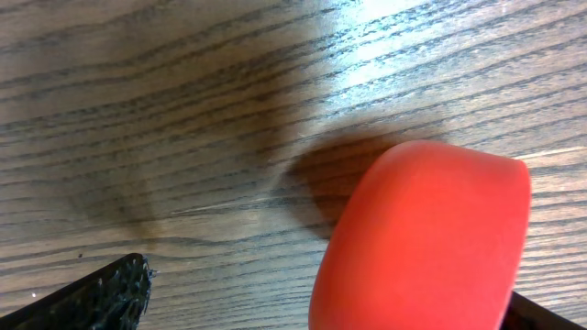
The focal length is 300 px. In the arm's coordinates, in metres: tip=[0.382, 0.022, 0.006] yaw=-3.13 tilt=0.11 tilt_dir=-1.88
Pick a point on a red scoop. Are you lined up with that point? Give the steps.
Red scoop: pixel (418, 269)
Spot straight below the gripper: (290, 246)
Gap right in the picture ≈ 0.025 m
Gap up in the picture ≈ 0.024 m (measured parallel to the ground, though from here the point appears below the landing spot)
Picture right, in the arm's axes = (cos(yaw), sin(yaw)) = (cos(-3.13), sin(-3.13)) = (-1.000, -0.012)
Picture up, in the arm's axes = (-sin(yaw), cos(yaw)) = (0.012, -1.000)
Move = gap right * picture right + gap up * picture up = 0.025 * (-1.000, -0.012) + 0.024 * (0.012, -1.000) = (-0.025, -0.024) m
Goal = tip + move = (0.382, 0.022) + (-0.025, -0.024) = (0.357, -0.002) m
Distance to move = sqrt((-0.025)^2 + (-0.024)^2) = 0.035 m
Lined up (within 0.02 m)? 0.035 >= 0.02, so no
